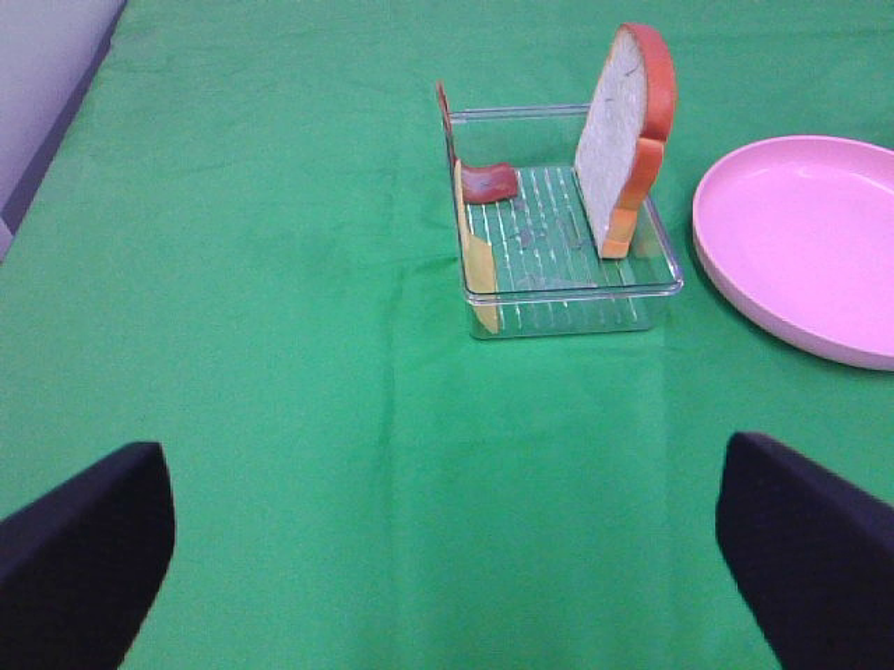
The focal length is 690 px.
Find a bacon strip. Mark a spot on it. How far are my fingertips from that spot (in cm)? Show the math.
Where the fingertips would meet: pixel (443, 485), depth ~ 12.1 cm
Bacon strip: pixel (491, 182), depth ~ 52.8 cm
Ahead = object depth - fingertip depth = 52.8 - 12.1 = 40.7 cm
Right of the fingertips ~ 3.6 cm
Down from the fingertips ~ -12.5 cm
Straight-line distance = sqrt(ahead**2 + right**2 + down**2) = sqrt(40.7**2 + 3.6**2 + (-12.5)**2) = 42.7 cm
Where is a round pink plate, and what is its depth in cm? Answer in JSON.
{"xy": [805, 251], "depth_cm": 48.5}
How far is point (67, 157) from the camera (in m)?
0.563
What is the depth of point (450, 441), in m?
0.398
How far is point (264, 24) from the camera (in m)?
0.703
